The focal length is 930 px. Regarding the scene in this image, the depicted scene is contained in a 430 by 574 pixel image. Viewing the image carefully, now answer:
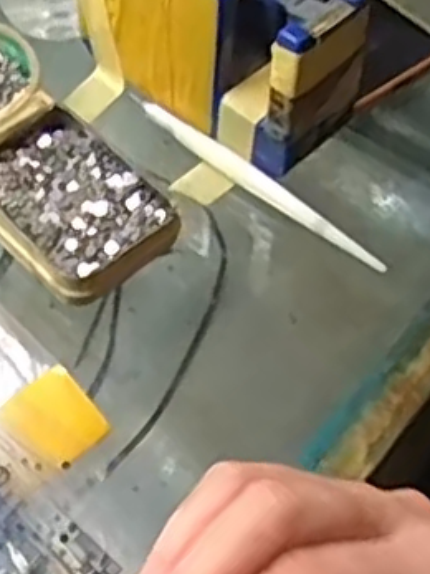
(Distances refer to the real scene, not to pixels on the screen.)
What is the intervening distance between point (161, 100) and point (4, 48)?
0.270ft

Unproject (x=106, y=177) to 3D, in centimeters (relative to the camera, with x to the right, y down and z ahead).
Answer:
(-4.7, -4.7, 40.2)

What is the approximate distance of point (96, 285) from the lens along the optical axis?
36.5 cm

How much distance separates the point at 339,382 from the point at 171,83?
23.2cm

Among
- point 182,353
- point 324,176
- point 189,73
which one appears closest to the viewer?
point 189,73

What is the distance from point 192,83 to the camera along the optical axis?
1.358ft

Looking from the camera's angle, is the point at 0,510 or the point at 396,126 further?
the point at 396,126

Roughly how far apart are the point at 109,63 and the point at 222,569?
0.296 m

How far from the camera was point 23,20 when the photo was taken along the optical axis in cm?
47.1

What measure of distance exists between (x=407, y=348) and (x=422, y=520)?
14.1 cm

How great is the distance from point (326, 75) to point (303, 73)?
0.64 inches

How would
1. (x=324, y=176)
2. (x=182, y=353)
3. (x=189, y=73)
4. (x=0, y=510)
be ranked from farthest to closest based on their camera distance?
(x=324, y=176), (x=182, y=353), (x=189, y=73), (x=0, y=510)

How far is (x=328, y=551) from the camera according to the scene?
8.58 inches

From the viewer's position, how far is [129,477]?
1.680ft

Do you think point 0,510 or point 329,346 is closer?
point 0,510

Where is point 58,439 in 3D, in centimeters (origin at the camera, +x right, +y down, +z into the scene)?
(-5.5, 5.3, 32.6)

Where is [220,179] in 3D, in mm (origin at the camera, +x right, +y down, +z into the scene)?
(2, -48, 415)

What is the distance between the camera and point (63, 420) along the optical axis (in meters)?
0.330

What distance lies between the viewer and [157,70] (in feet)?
1.395

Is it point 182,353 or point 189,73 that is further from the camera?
point 182,353

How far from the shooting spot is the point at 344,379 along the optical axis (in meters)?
0.572

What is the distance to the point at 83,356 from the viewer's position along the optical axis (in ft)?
1.858

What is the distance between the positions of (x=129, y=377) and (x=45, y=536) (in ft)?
0.818
